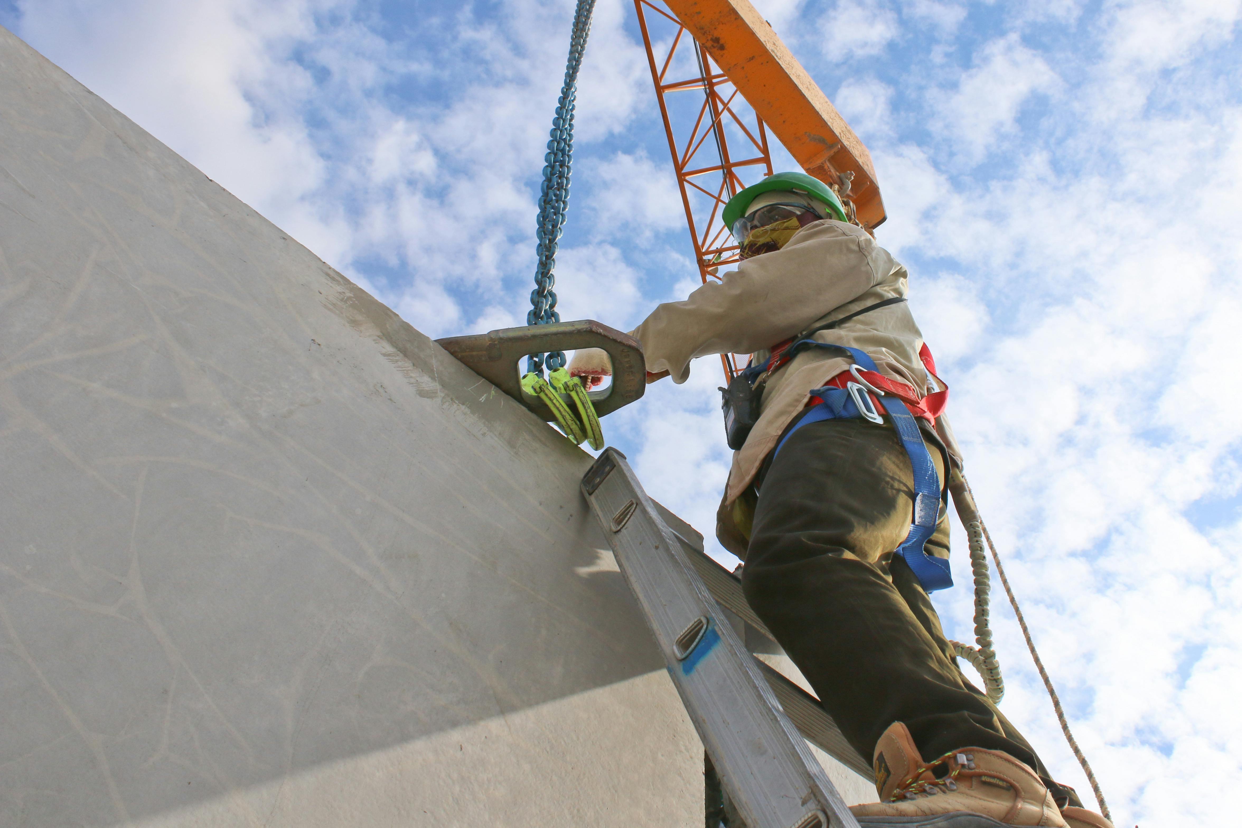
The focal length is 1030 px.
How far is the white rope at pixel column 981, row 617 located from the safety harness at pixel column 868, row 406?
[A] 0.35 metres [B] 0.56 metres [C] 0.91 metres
[B]
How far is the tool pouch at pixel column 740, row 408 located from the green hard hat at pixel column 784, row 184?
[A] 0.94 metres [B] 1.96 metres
[A]
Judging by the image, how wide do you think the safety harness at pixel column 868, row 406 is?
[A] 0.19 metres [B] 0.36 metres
[B]
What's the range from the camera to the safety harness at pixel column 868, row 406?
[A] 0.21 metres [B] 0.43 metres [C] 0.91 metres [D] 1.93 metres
[D]
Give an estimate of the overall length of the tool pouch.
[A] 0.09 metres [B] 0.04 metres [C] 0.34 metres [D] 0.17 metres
[D]
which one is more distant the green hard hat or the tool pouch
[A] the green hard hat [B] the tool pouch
[A]
